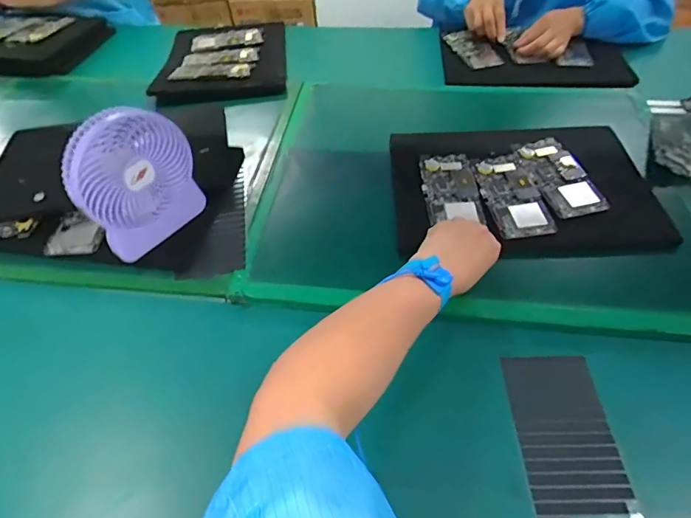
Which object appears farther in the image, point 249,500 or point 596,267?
point 596,267

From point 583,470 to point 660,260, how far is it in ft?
0.86

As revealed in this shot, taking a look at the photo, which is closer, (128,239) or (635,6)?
(128,239)

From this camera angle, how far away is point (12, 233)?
61.3cm

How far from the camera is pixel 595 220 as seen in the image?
0.57m

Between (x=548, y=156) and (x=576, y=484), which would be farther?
(x=548, y=156)

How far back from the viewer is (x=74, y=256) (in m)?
0.59

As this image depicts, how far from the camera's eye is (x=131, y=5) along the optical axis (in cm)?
108.1

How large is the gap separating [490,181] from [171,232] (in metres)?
0.43

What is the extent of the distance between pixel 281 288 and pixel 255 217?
13.7 cm

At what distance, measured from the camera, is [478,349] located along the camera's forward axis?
49.4 cm

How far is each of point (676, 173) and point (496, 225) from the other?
249 mm

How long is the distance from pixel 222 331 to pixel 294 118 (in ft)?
1.32

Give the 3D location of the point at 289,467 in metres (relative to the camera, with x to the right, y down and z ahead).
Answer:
(-0.029, 0.108, 0.237)

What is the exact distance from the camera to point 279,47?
0.95m

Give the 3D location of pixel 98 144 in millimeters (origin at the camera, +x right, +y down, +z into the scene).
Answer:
(-264, -122, 490)

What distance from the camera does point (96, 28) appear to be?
1.01 m

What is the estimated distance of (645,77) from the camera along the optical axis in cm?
94.1

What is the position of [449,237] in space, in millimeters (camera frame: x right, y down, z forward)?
(113, -24, 501)

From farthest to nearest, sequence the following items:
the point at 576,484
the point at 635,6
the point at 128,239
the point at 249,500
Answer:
the point at 635,6 > the point at 128,239 > the point at 576,484 > the point at 249,500

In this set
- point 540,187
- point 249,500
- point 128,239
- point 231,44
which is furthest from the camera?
point 231,44

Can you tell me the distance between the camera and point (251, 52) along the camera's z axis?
91.9 centimetres

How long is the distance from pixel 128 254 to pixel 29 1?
30.39 inches
